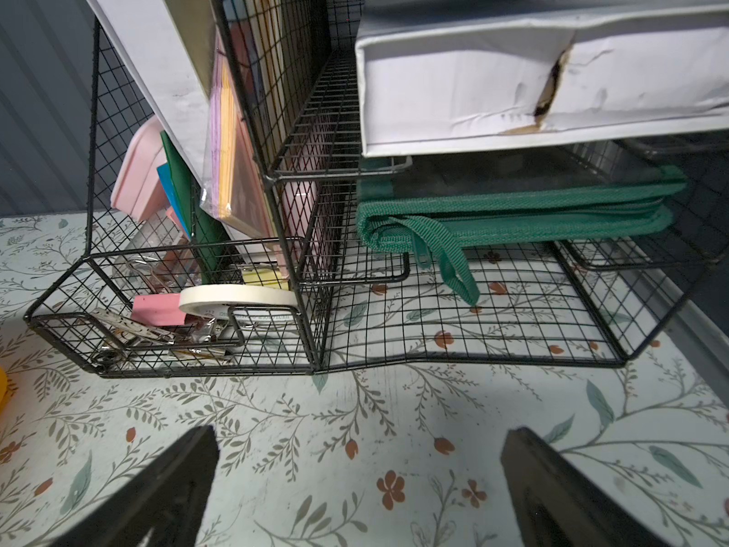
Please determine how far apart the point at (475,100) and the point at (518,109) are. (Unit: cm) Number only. 2.0
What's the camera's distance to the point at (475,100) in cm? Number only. 12.8
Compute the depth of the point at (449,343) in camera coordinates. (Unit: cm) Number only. 23.8
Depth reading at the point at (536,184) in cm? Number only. 16.4
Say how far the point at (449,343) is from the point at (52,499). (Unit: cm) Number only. 27.6
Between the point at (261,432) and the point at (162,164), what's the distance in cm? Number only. 18.7
